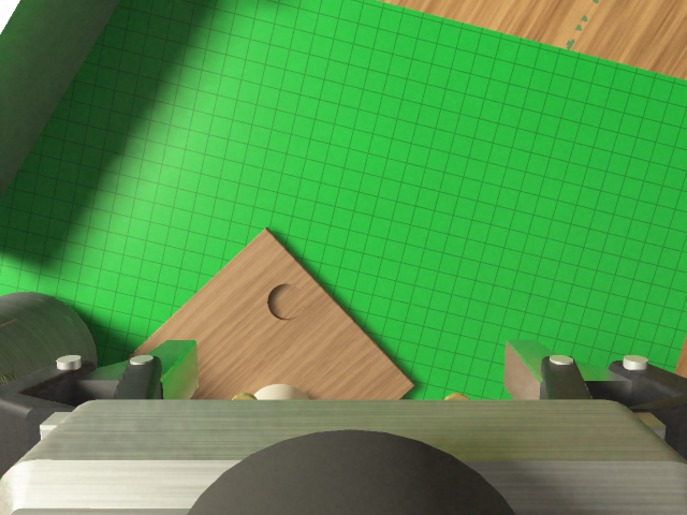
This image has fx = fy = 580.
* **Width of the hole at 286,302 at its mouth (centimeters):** 2
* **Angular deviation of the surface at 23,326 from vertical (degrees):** 0
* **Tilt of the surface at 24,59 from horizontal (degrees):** 90
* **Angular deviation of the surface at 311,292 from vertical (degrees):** 90
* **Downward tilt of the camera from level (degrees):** 83
